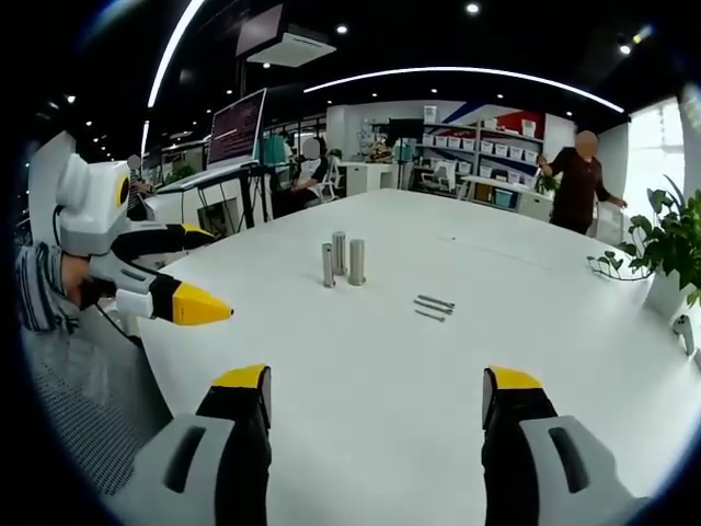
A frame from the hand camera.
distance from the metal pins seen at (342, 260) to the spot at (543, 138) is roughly 546.1 centimeters
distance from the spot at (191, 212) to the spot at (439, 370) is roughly 206.1 centimeters
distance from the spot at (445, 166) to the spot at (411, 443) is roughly 502.8 centimeters
